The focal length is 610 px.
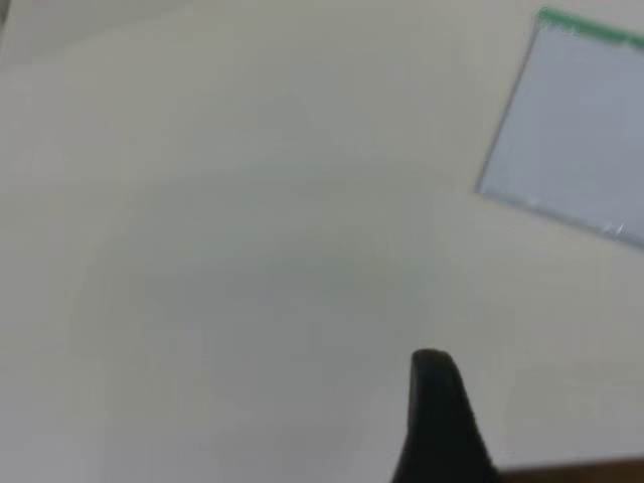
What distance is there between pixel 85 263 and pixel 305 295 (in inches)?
7.73

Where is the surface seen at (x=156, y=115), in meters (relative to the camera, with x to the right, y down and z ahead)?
(-0.169, -0.132, 0.609)

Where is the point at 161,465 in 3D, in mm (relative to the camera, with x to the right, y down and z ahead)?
(-127, 165, 473)

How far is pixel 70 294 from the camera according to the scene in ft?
1.748

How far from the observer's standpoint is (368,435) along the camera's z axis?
475 mm

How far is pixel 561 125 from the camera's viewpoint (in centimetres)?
58.8

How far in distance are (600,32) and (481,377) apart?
0.382 meters

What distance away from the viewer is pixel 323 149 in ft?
1.932

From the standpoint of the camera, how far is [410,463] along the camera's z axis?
85mm

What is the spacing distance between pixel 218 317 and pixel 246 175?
14.1 cm

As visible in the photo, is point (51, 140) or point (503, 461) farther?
point (51, 140)

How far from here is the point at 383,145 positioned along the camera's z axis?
23.18 inches

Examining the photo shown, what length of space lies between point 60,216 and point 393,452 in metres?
0.543

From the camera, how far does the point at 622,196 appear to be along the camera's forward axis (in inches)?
21.83

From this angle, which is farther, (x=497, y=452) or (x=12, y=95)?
(x=12, y=95)

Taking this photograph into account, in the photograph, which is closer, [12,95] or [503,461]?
[503,461]

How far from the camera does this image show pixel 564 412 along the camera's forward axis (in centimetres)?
48.2

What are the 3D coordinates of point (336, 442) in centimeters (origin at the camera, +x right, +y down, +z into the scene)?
(0.6, 14.9, 47.7)

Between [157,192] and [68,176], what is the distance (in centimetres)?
8.7

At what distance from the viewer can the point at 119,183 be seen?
578 mm

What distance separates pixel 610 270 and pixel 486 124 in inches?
6.95
